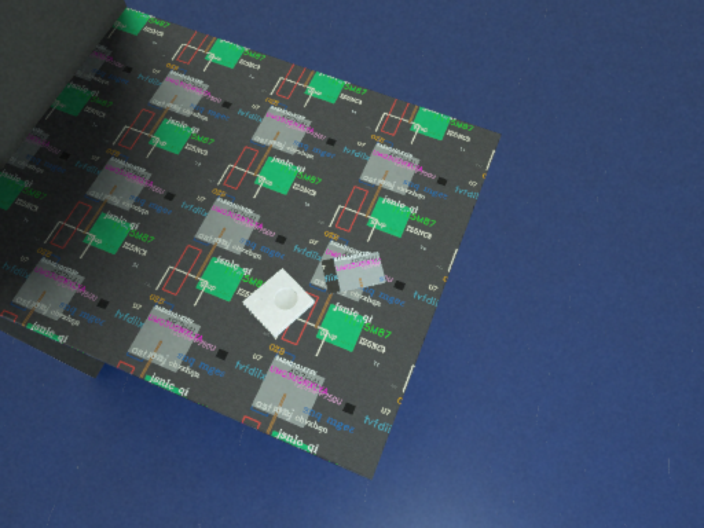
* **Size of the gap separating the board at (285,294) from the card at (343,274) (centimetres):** 2.5
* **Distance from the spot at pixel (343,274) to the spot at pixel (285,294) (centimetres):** 8.9
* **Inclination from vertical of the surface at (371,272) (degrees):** 90
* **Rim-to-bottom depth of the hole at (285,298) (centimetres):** 0.7
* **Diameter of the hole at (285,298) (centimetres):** 3.4
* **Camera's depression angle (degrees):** 67
